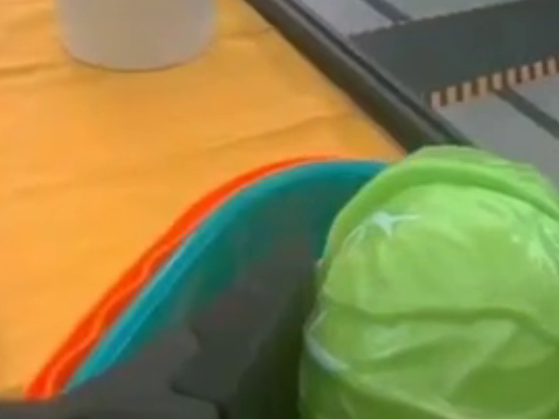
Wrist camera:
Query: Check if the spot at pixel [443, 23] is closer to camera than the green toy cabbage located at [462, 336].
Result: No
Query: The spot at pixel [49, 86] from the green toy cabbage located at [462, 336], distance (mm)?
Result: 377 mm
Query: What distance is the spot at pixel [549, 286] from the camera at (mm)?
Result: 74 mm
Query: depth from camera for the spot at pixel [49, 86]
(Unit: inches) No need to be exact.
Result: 16 in
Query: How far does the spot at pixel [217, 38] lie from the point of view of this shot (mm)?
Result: 461 mm
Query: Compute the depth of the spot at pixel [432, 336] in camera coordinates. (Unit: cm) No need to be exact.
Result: 7 cm
